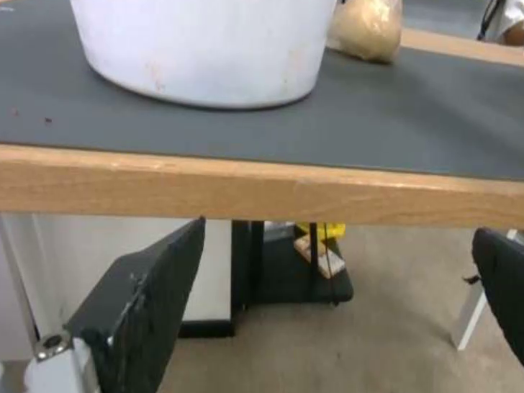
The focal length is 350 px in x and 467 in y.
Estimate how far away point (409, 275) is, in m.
1.51
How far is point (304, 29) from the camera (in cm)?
25.6
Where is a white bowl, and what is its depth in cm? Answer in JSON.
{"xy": [203, 36], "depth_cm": 22.3}
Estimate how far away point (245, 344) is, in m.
1.12
